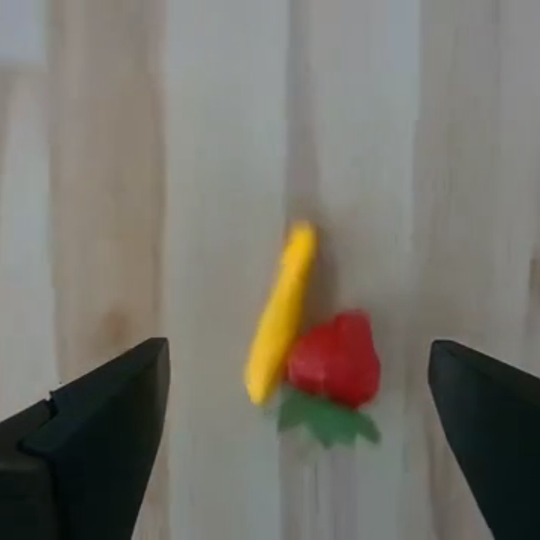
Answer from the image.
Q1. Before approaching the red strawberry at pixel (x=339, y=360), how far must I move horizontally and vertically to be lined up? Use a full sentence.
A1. Lining up the fingers on the red strawberry at pixel (x=339, y=360) means moving them 1.7 cm to the right and 2.8 cm down.

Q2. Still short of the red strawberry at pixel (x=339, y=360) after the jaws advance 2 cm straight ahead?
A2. Yep.

